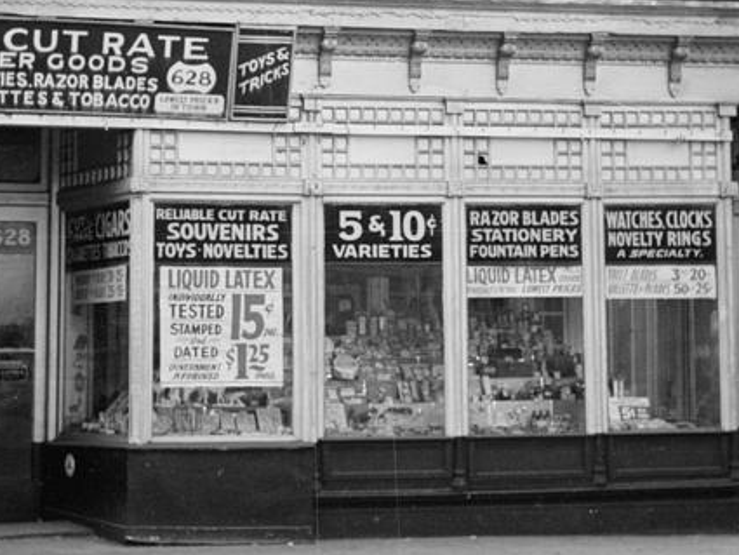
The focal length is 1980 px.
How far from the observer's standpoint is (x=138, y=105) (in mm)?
15454

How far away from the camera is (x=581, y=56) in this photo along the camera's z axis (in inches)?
650

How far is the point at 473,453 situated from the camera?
16277mm

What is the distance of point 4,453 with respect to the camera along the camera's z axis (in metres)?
16.9

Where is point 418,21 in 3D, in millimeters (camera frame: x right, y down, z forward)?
(393, -2057, 15920)

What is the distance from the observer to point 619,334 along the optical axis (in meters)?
16.7

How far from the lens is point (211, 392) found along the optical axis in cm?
1571

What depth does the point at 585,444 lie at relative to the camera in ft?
54.3

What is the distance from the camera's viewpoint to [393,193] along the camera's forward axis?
16108mm

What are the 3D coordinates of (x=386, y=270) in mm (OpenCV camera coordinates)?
(141, -57, 16168)

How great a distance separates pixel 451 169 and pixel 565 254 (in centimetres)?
123

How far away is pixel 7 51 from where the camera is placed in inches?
594

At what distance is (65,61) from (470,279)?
3.76m

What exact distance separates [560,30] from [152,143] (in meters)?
3.50

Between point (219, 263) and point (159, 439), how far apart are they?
1.46 metres

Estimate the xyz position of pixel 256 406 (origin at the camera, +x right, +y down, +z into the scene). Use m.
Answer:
(-0.90, 1.02, 15.86)

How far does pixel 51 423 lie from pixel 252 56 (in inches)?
145

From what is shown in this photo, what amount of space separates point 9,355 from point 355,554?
12.3 ft
